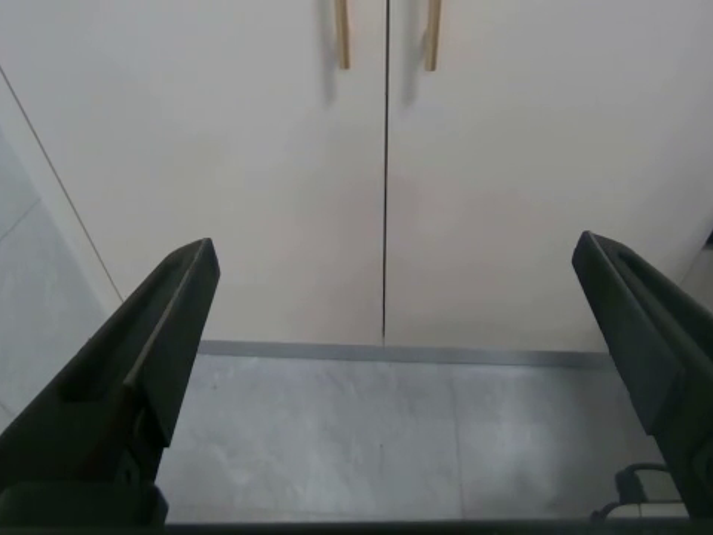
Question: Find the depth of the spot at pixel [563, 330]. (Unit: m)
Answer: 0.70 m

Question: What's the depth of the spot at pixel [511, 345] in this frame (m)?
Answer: 0.73 m

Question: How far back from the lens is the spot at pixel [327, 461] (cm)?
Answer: 72 cm

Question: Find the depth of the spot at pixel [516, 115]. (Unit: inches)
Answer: 19 in

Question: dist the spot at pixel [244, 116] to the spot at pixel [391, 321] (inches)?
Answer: 14 in

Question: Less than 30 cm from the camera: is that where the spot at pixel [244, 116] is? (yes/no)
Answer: no

